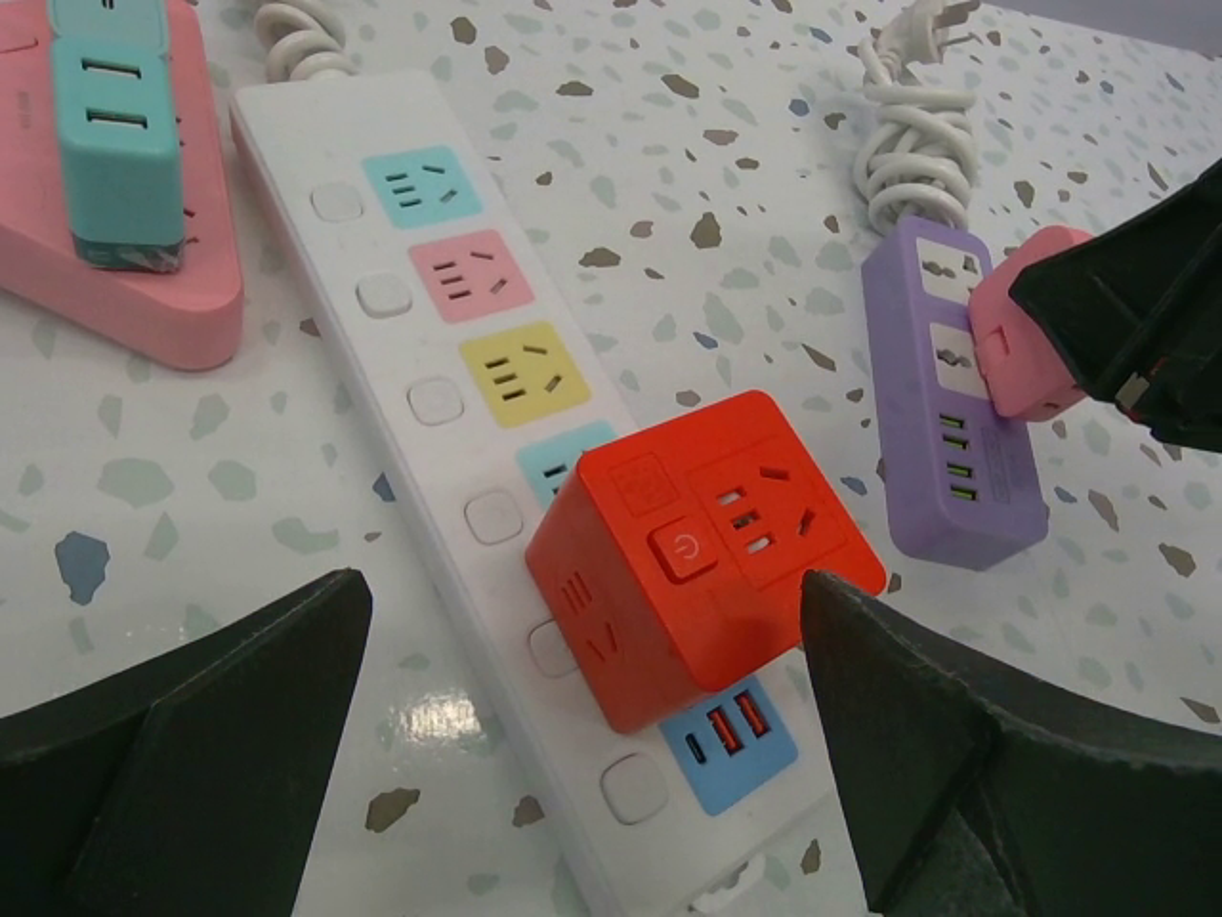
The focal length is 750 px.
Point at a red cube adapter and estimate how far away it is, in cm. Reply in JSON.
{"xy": [673, 549], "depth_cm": 15.9}
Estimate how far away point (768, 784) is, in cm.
20.4
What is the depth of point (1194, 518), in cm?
35.0
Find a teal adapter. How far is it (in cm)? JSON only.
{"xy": [117, 125], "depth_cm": 18.3}
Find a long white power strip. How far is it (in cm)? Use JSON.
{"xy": [468, 363], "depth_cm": 23.7}
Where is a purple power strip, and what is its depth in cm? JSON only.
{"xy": [965, 505], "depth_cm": 27.3}
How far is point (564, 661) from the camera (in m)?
0.202
